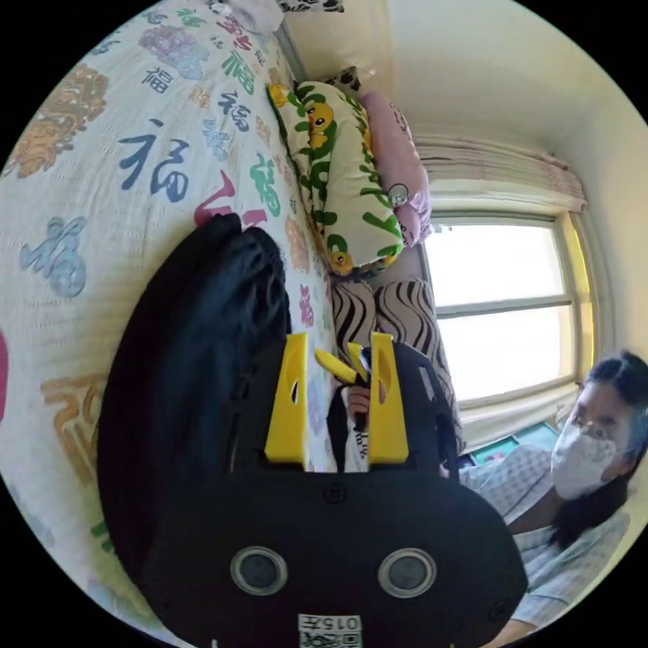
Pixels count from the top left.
**What's the range from the camera to the surface at <422, 270> (mm)? Number only.**
1025

**What depth does the camera see the surface at <376, 248> at (mm)? Number only.**
600

**Can you tell how far the surface at <413, 440> is from the camera (mm)? Number only.**
62

